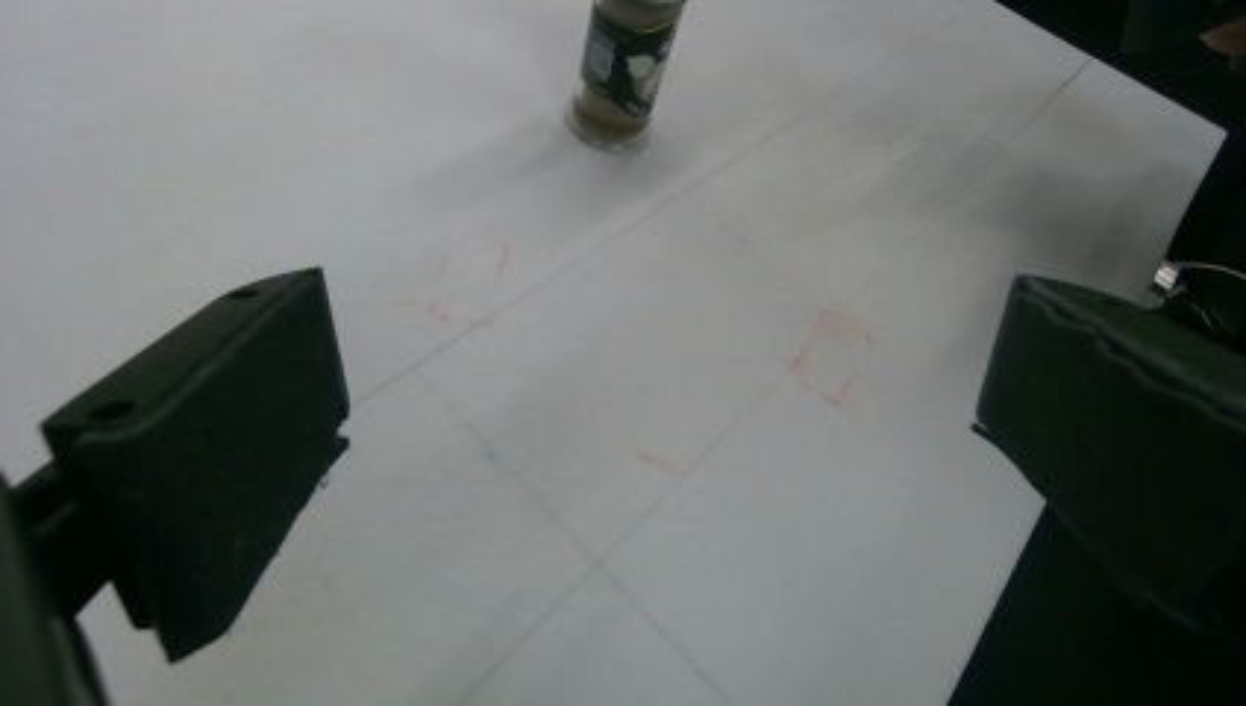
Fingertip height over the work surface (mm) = 116
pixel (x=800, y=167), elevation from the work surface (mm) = 0
